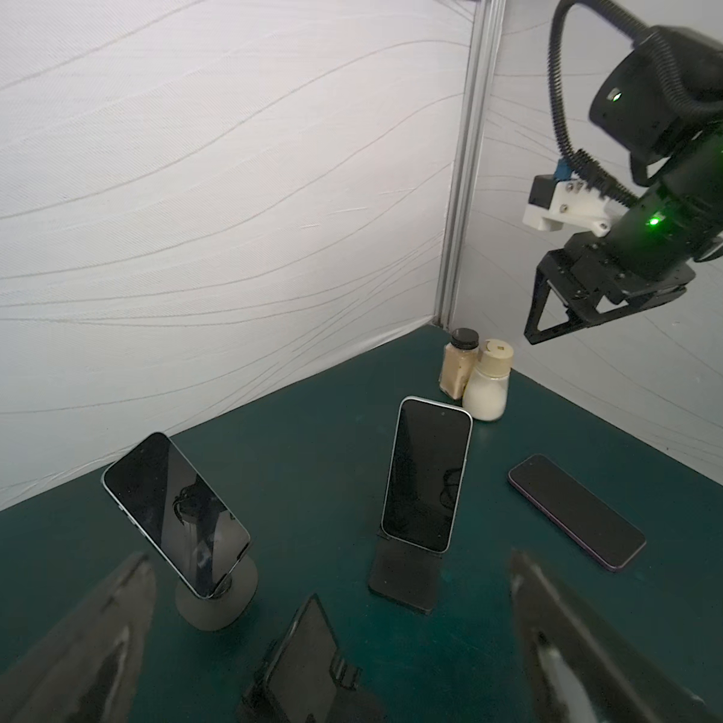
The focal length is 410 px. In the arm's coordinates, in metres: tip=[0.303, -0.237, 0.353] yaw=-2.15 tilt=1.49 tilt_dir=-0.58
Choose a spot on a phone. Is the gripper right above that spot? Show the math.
Phone: at (427, 472)
Spot straight below the gripper: below the picture
Offset right in the picture: about 0.101 m
Offset up in the picture: about 0.236 m
Picture right, in the arm's axes = (cos(yaw), sin(yaw)) = (cos(-2.15), sin(-2.15)) = (-0.547, -0.837)
Picture up, in the arm's axes = (-sin(yaw), cos(yaw)) = (0.837, -0.547)
Move = offset right * picture right + offset up * picture up = 0.101 * (-0.547, -0.837) + 0.236 * (0.837, -0.547) = (0.142, -0.214) m
Target = tip + move = (0.303, -0.237) + (0.142, -0.214) = (0.445, -0.451) m
Distance to move = sqrt(0.142^2 + (-0.214)^2) = 0.257 m
Lined up (within 0.02 m)? 0.257 >= 0.02, so no
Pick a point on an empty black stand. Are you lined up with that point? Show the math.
Empty black stand: at (302, 663)
Spot straight below the gripper: below the picture
Offset right in the picture: about -0.021 m
Offset up in the picture: about 0.089 m
Picture right, in the arm's axes = (cos(yaw), sin(yaw)) = (cos(-2.15), sin(-2.15)) = (-0.547, -0.837)
Picture up, in the arm's axes = (-sin(yaw), cos(yaw)) = (0.837, -0.547)
Move = offset right * picture right + offset up * picture up = -0.021 * (-0.547, -0.837) + 0.089 * (0.837, -0.547) = (0.086, -0.031) m
Target = tip + move = (0.303, -0.237) + (0.086, -0.031) = (0.389, -0.268) m
Distance to move = sqrt(0.086^2 + (-0.031)^2) = 0.091 m
Lined up (within 0.02 m)? 0.091 >= 0.02, so no
